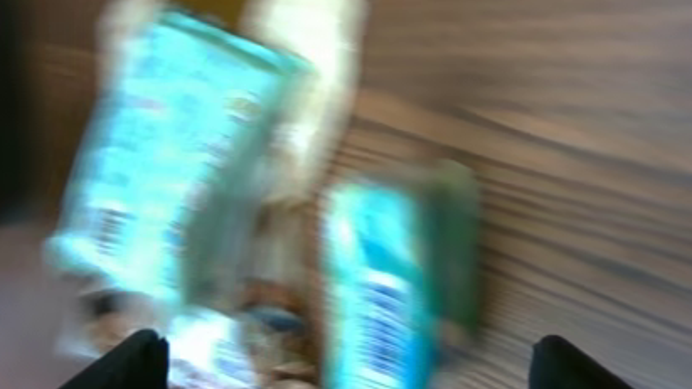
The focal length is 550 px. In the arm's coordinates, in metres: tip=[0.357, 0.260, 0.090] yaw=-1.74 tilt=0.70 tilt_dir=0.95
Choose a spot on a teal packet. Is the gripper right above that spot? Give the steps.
Teal packet: pixel (399, 219)
Where the gripper would land: (552, 238)
Offset right in the picture ≈ -0.025 m
Offset up in the picture ≈ 0.012 m
Picture right, in the arm's axes = (cos(yaw), sin(yaw)) = (cos(-1.74), sin(-1.74)) = (-0.168, -0.986)
Picture up, in the arm's axes = (-sin(yaw), cos(yaw)) = (0.986, -0.168)
Move = offset right × picture right + offset up × picture up = -0.025 × (-0.168, -0.986) + 0.012 × (0.986, -0.168) = (0.016, 0.023) m
New position = tip + move = (0.357, 0.260) + (0.016, 0.023) = (0.373, 0.283) m
Distance to move = √(0.016² + 0.023²) = 0.028 m
Lined up (within 0.02 m)? 0.028 ≥ 0.02, so no
